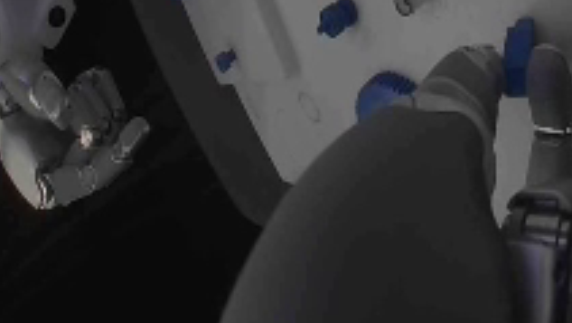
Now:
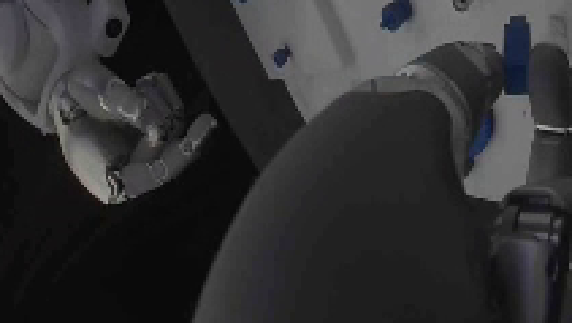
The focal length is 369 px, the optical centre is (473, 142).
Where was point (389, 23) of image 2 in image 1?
[328, 28]
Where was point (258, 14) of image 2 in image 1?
[202, 12]
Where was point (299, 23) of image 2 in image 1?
[241, 23]
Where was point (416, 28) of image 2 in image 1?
[361, 35]
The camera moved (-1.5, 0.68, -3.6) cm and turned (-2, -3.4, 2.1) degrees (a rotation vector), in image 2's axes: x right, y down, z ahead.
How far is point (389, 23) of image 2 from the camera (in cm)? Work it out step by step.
Same point in image 1: (328, 28)
Lens distortion: too large to triangulate
Depth ≈ 22.0 cm
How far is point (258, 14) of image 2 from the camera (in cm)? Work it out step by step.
Same point in image 1: (202, 12)
Lens distortion: too large to triangulate
Depth ≈ 30.2 cm
